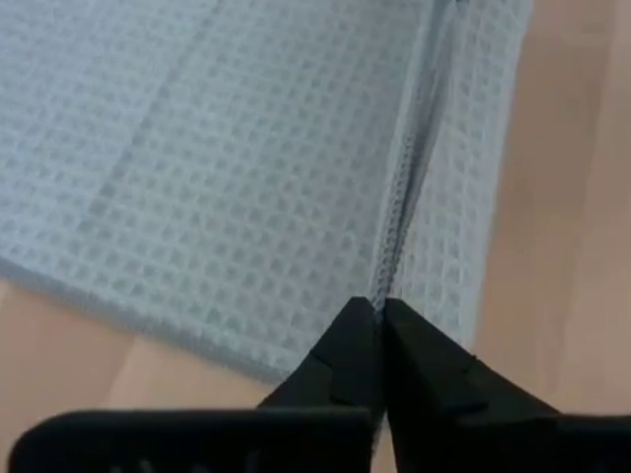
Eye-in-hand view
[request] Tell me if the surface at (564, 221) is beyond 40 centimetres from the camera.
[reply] No
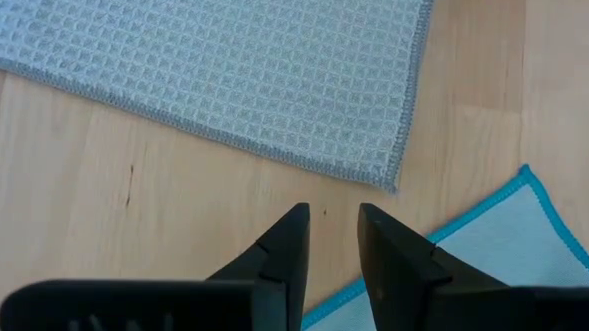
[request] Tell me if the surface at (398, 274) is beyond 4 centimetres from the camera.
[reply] Yes
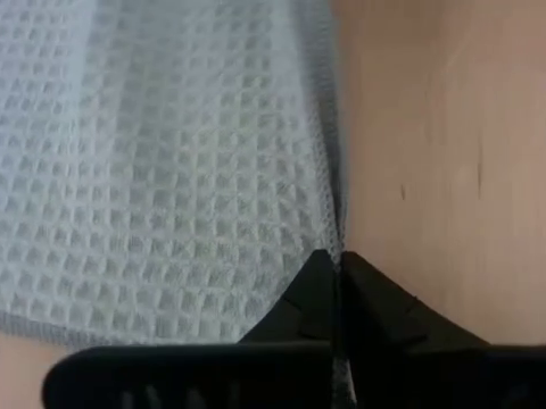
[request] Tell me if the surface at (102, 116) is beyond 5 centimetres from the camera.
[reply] Yes
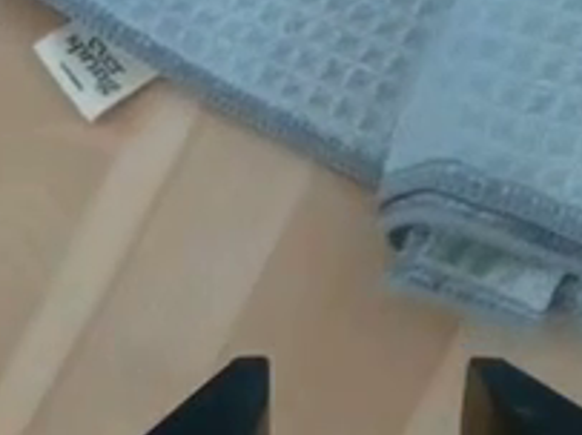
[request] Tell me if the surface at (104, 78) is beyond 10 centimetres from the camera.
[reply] Yes
